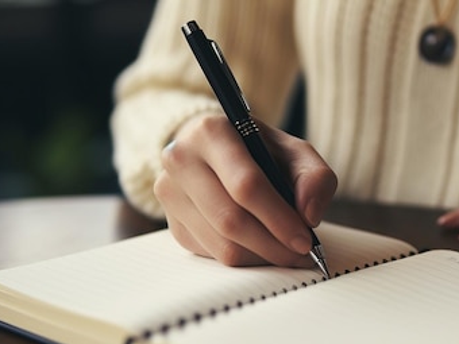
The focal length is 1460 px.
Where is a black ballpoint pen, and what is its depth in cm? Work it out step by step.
Pixel: (245, 122)
Edge pixels: (188, 22), (328, 278)
Span in pixels = √((328 - 188)² + (278 - 22)²) = 292 px
Physical span ≈ 13.8 cm
Distance = focal length × physical span / span in pixels = 1460 × 13.8 / 292 = 69.0 cm
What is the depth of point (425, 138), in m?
0.947
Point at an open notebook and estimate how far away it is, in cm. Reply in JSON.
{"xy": [273, 325], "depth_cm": 57.9}
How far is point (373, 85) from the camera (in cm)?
93.4
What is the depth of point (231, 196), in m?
0.670
